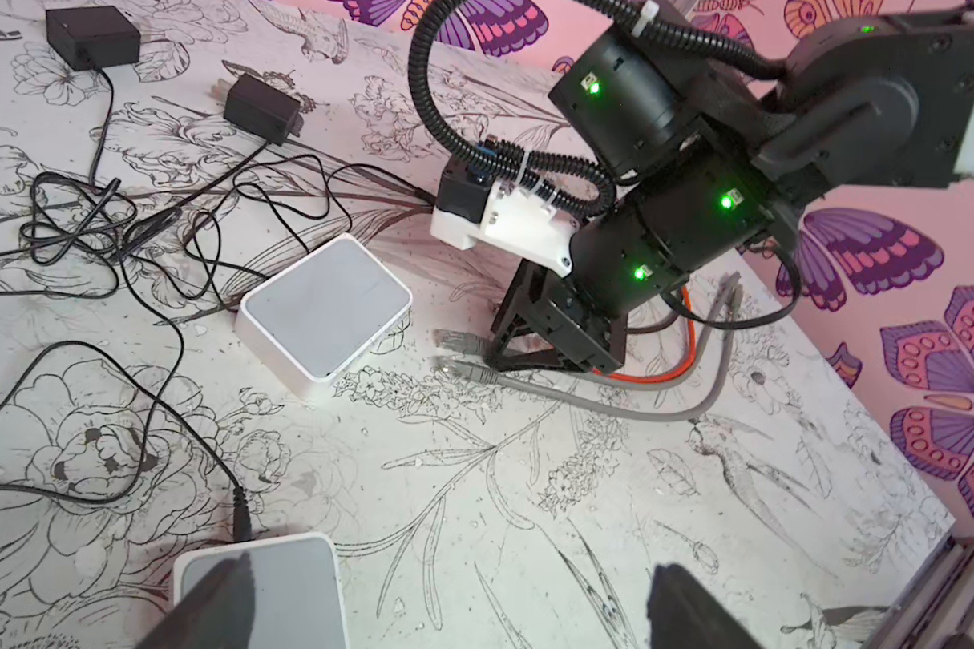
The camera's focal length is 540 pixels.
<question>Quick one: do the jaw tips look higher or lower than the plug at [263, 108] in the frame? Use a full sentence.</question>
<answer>The jaw tips are lower in the frame.</answer>
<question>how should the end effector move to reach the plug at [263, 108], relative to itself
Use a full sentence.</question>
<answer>I can touch the plug at [263, 108] with my fingertips by moving 139 mm to the left, 14 mm up and 375 mm forward.</answer>
